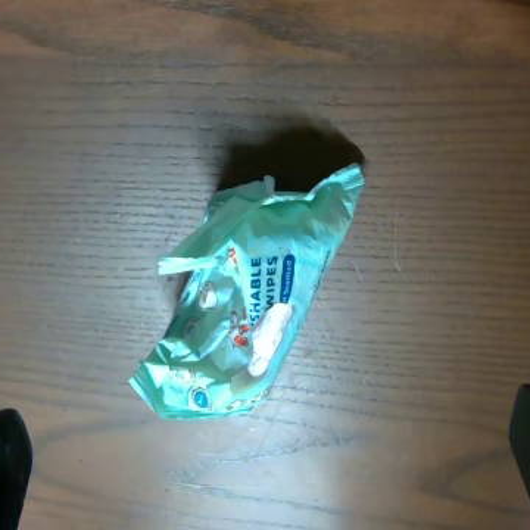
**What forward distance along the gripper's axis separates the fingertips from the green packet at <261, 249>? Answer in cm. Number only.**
7.2

